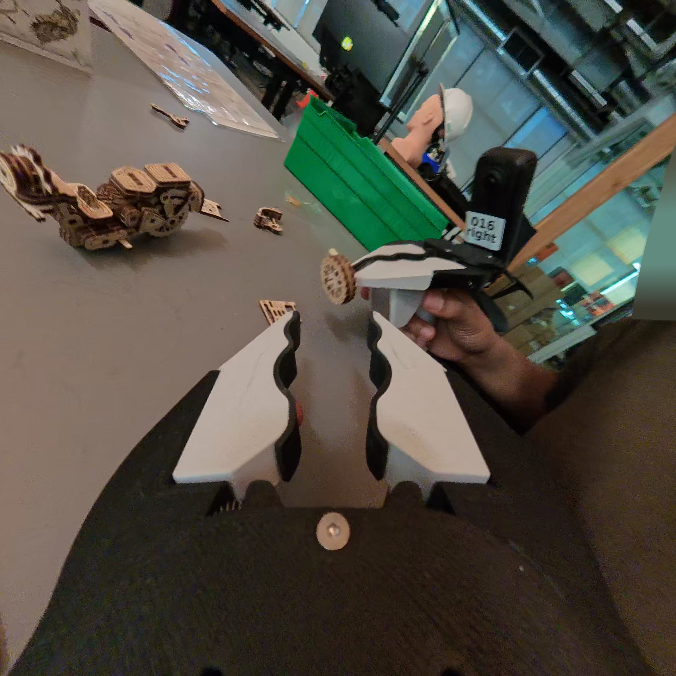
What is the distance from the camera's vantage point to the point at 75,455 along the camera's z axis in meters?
0.111

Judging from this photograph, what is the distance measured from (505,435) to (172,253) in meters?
0.226

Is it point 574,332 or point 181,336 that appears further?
point 574,332

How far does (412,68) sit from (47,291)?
1363mm

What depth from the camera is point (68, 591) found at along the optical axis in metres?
0.046

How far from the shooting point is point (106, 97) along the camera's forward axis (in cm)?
26.9

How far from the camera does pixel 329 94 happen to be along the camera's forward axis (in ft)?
8.698

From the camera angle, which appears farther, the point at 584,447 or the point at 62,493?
the point at 584,447

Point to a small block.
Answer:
(268, 219)

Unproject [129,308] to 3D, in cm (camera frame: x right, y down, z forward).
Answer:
(-11.7, -1.7, 15.9)

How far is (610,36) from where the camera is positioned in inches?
123.00

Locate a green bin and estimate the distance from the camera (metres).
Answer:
(358, 182), 0.435 metres

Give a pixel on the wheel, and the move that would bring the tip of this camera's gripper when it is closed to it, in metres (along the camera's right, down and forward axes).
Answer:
[338, 280], offset (0.000, -0.025, 0.040)

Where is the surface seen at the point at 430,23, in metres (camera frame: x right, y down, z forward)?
(0.303, -1.034, 0.932)

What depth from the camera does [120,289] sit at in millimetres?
163

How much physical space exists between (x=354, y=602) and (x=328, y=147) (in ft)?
1.666

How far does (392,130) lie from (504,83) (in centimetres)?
228.0

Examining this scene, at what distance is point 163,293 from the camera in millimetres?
179

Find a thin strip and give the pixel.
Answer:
[170, 116]

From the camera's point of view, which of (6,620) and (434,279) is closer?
(6,620)

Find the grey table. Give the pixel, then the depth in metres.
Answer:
(146, 347), 0.153 metres

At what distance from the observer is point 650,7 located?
260.7 centimetres

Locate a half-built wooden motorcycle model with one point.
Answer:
[109, 205]
